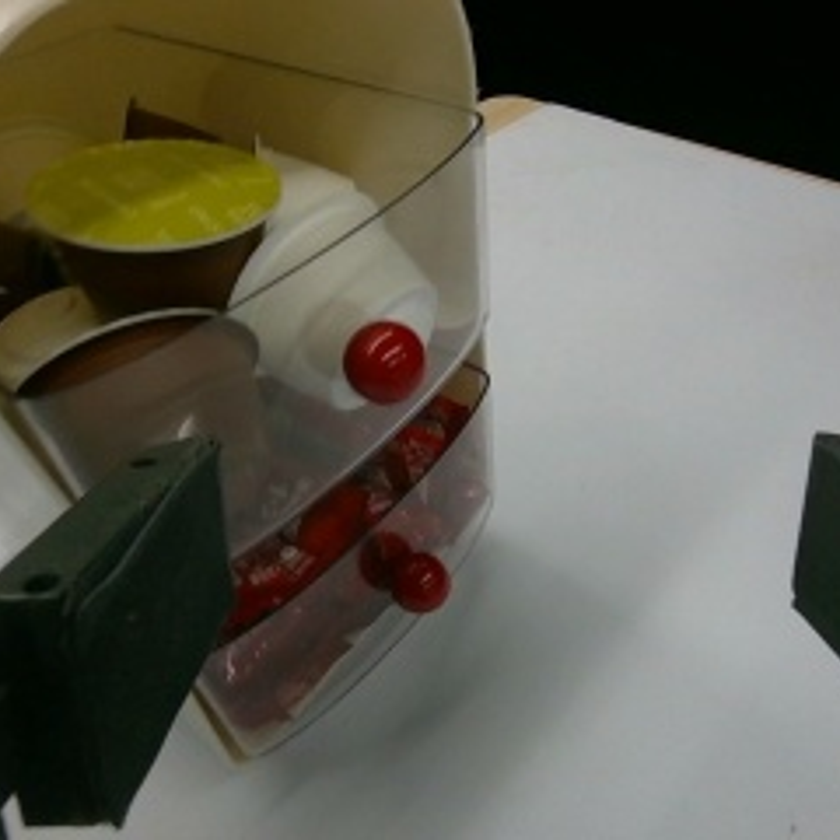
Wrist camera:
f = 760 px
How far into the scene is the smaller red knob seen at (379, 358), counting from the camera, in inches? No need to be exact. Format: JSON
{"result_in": 6}
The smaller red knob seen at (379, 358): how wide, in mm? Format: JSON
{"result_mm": 17}
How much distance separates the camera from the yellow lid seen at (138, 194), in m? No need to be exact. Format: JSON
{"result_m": 0.17}
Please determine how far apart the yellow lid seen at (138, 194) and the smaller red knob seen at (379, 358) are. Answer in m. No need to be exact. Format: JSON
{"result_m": 0.06}
